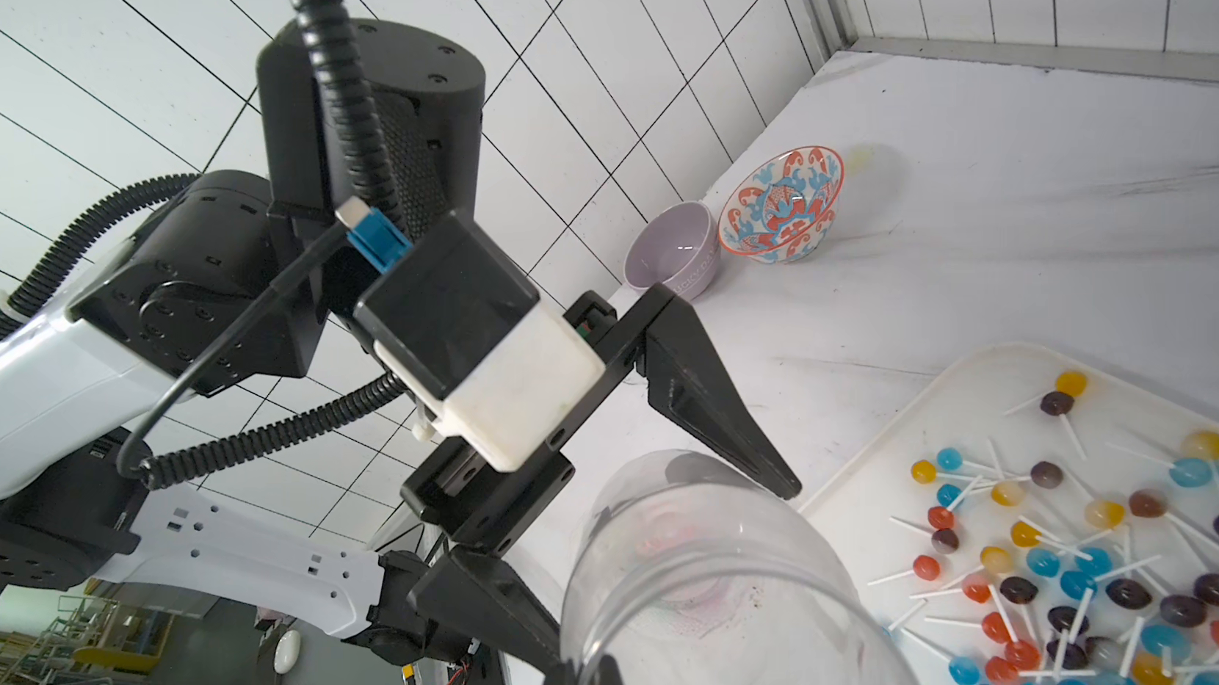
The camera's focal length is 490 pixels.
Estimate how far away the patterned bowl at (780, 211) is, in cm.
49.4
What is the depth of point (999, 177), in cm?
39.9
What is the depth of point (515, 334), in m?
0.099
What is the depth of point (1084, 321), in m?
0.318
